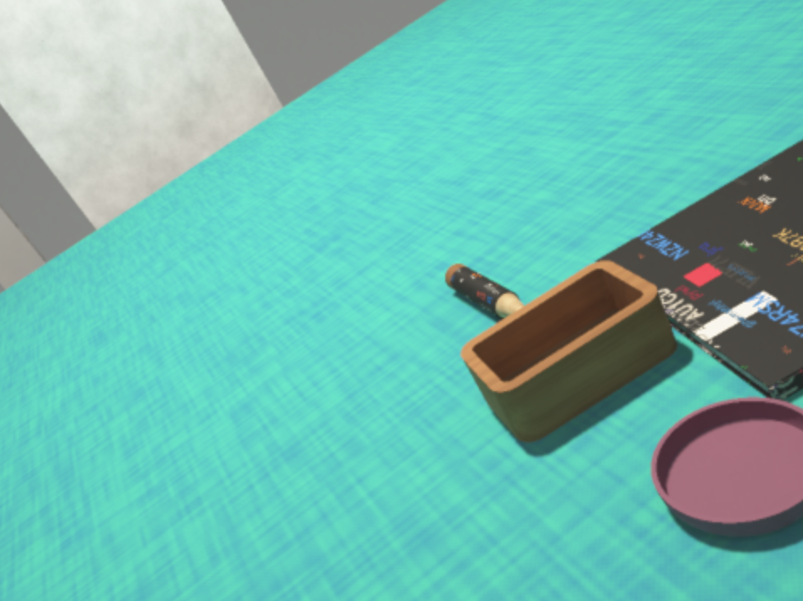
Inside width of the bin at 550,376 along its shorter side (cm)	4.4
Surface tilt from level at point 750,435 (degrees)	0
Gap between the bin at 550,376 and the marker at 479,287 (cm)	1.6
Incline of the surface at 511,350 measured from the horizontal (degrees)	90
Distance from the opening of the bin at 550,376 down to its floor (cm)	2.7
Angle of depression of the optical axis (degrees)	26
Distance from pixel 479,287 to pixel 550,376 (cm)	13.2
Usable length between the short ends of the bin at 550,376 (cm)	8.0
